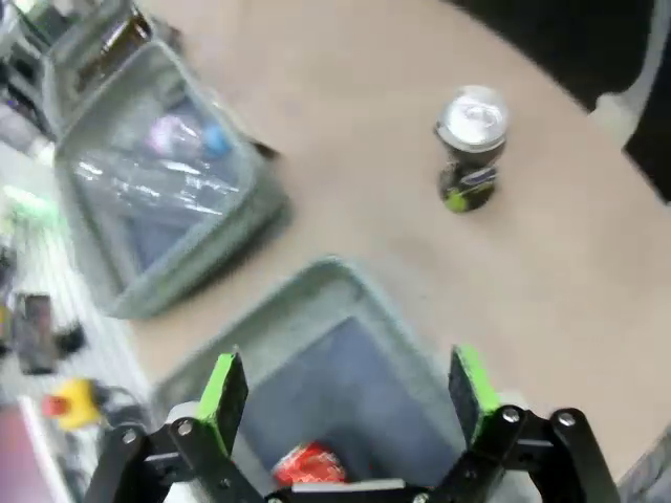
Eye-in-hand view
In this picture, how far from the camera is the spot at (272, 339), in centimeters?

35.5 cm from the camera.

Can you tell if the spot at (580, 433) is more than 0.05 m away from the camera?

yes

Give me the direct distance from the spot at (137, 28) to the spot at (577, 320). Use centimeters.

It comes to 74.1 cm.

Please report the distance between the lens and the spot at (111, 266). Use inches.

Its depth is about 15.4 in.

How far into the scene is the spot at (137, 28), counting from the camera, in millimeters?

The depth is 490 mm.

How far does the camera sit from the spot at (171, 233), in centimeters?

Its depth is about 41.7 cm.

